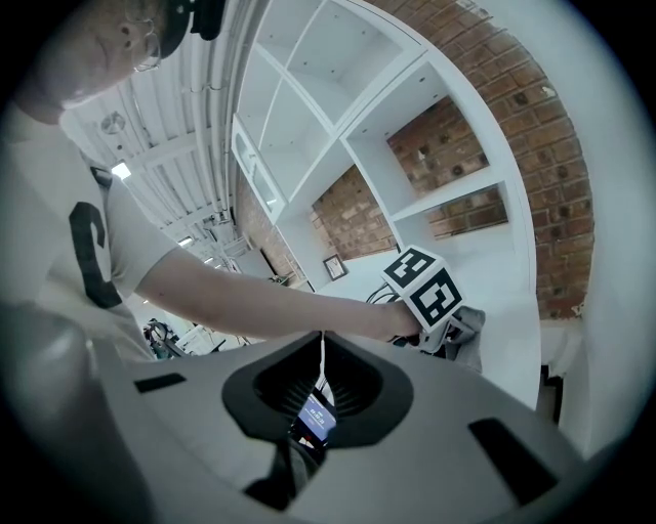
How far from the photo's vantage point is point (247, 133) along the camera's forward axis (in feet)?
2.045

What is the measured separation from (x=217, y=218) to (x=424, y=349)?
389.3 centimetres

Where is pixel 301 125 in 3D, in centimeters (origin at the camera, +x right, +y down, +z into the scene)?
(-12.0, -65.8, 61.6)

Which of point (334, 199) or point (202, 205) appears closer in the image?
point (334, 199)

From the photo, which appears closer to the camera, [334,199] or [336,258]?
[334,199]

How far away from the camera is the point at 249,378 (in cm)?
5.1

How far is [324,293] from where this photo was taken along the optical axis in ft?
2.979

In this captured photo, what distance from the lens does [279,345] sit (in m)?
0.083

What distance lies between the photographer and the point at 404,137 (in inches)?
17.86

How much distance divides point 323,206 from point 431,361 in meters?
1.021

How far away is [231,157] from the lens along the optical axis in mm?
1624

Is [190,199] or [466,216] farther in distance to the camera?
[190,199]

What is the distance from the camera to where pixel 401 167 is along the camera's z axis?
46.1 cm

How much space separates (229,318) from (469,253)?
0.673 m

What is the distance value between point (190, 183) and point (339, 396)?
3.229 m

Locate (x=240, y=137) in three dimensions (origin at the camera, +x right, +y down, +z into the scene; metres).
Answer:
(-0.512, -0.726, 0.712)

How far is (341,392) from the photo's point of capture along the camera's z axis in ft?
0.269

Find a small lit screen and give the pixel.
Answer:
[315, 419]
